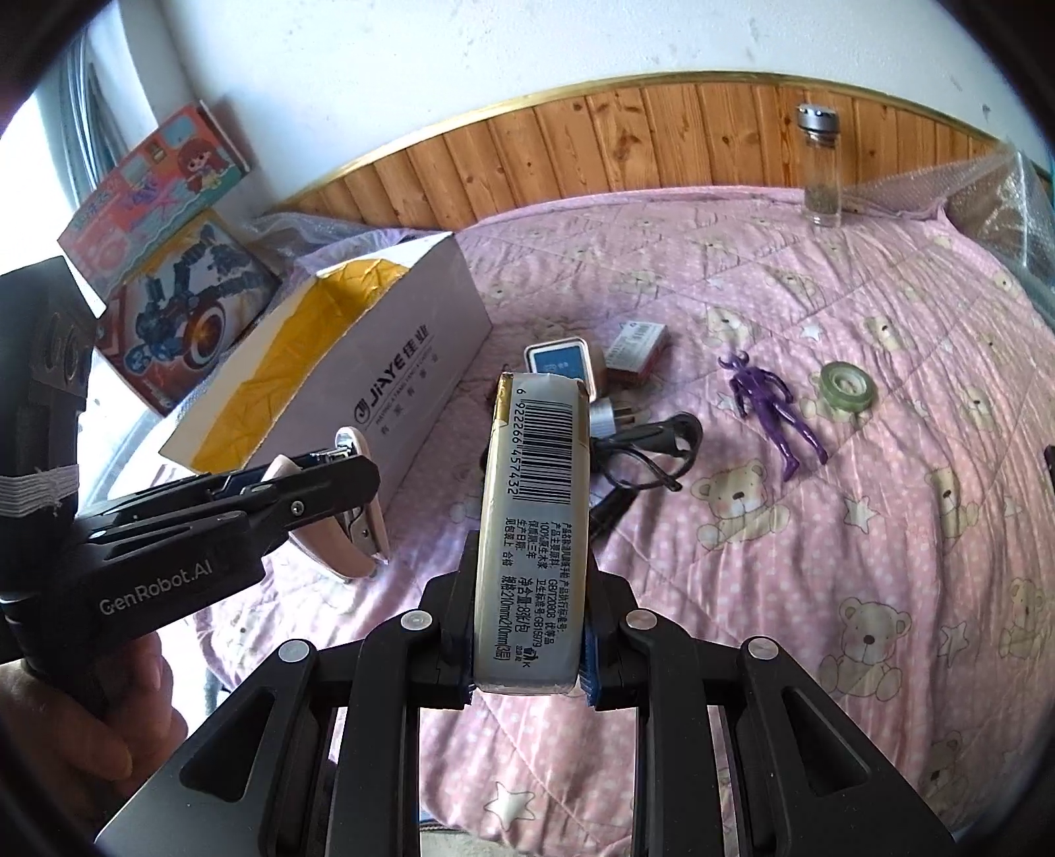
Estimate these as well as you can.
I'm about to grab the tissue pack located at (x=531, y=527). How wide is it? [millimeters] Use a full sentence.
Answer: The tissue pack located at (x=531, y=527) is approximately 24 mm in width.
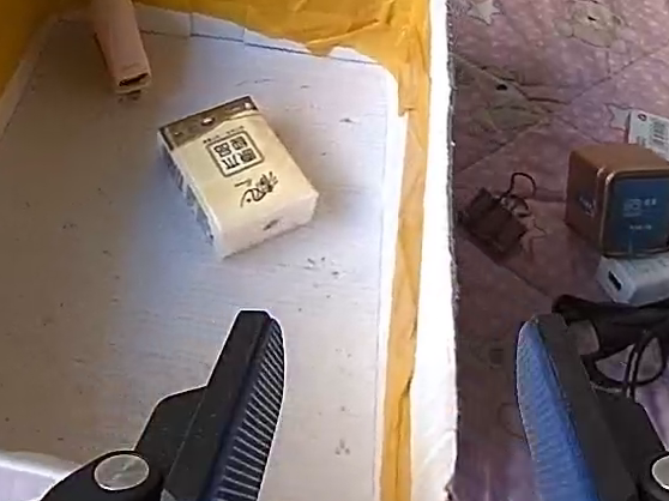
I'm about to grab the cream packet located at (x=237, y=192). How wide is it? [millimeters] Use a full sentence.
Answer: The cream packet located at (x=237, y=192) is approximately 54 mm in width.
